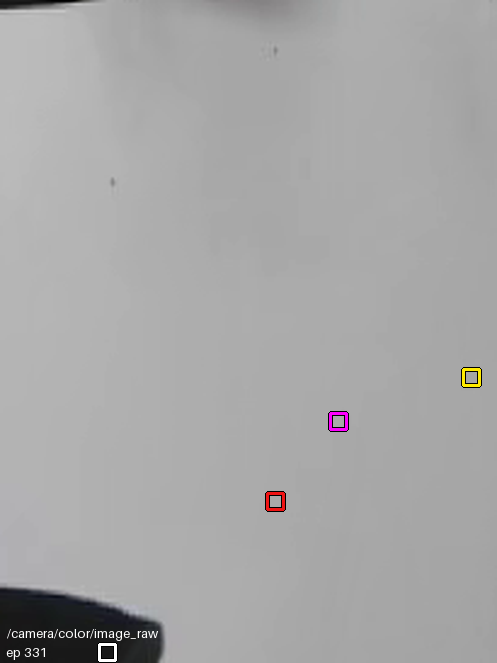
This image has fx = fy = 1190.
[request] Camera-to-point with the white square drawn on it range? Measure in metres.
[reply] 0.108
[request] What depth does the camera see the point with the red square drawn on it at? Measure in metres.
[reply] 0.403
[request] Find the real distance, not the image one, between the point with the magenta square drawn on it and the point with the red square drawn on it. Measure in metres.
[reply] 0.037
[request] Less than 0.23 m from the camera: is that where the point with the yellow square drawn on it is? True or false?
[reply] false
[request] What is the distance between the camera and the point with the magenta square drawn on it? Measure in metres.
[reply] 0.417
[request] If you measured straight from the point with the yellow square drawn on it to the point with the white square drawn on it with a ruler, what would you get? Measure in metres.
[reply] 0.358
